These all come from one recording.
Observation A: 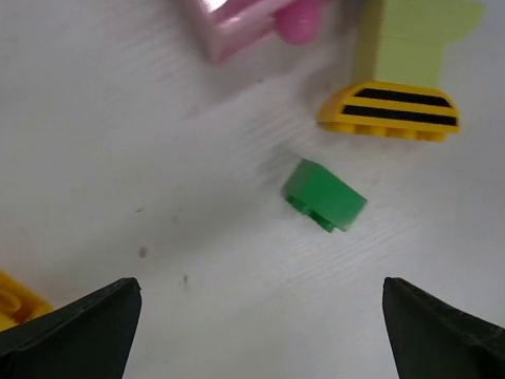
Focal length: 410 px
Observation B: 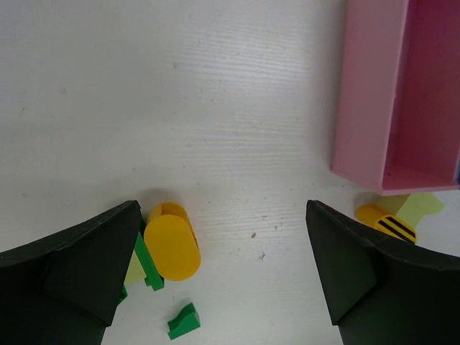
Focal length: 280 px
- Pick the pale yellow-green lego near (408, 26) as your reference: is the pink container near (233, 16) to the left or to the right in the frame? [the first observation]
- left
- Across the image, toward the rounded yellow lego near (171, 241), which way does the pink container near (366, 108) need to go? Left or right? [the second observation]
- left
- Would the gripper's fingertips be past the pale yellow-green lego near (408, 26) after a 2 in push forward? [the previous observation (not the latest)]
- no
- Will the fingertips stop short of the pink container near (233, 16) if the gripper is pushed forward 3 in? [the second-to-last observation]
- no
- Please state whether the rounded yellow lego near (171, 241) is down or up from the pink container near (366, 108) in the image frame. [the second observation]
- down
